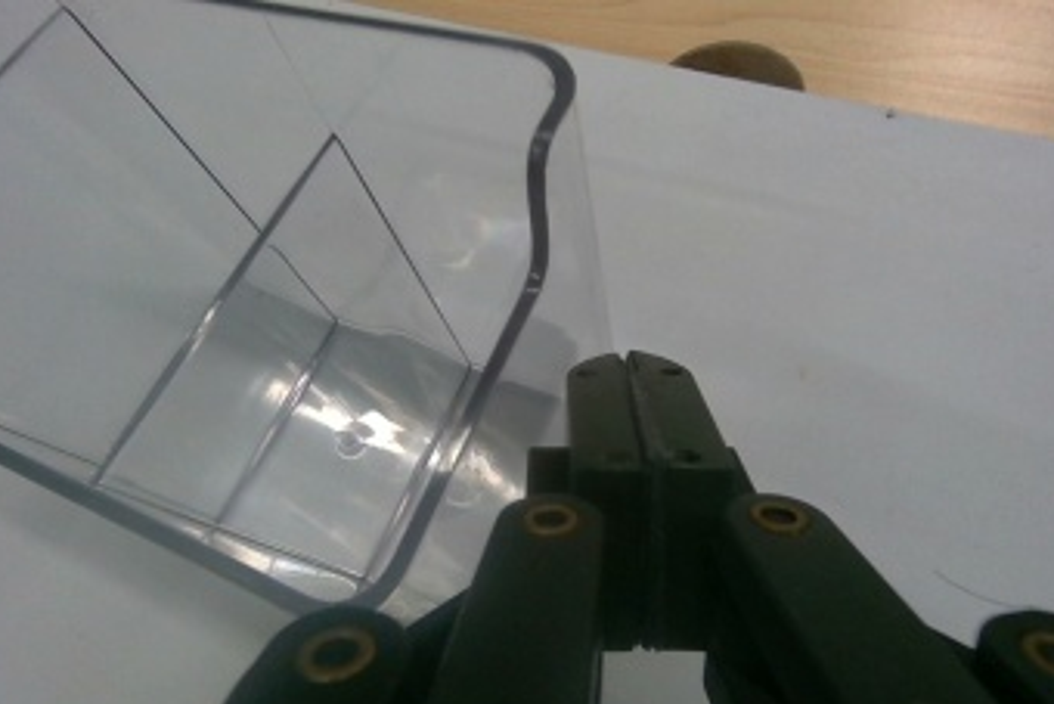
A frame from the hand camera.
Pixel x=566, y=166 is 0.000 m above the table.
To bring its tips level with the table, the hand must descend 0.043 m.
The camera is 0.148 m above the table.
